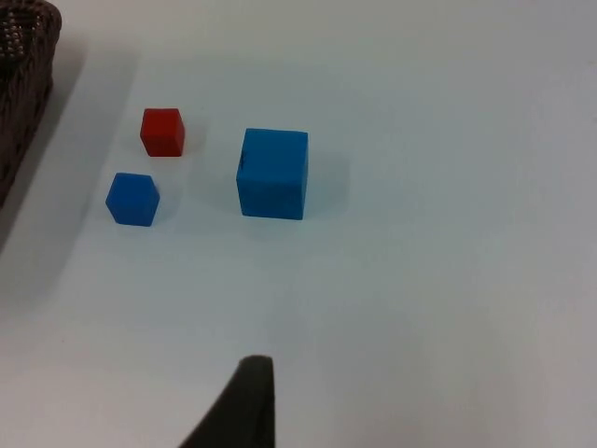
Operator: Which of the two, the block at (162,128) or the blue cube at (272,172), is longer in real life?
A) the block B) the blue cube
Robot: B
Operator: Horizontal position check: is the basket at (30,22) right or left of the blue cube at (272,172) in the image?
A) left B) right
Robot: A
Operator: To reach the blue cube at (272,172), does the block at (162,128) need to go left or right, judging by the image?
A) right B) left
Robot: A
Operator: Picture-wise, does getting the block at (162,128) to the basket at (30,22) require moving it down or up?
A) up B) down
Robot: A
Operator: In the image, should the basket at (30,22) move up or down to reach the blue cube at (272,172)?
A) down B) up
Robot: A
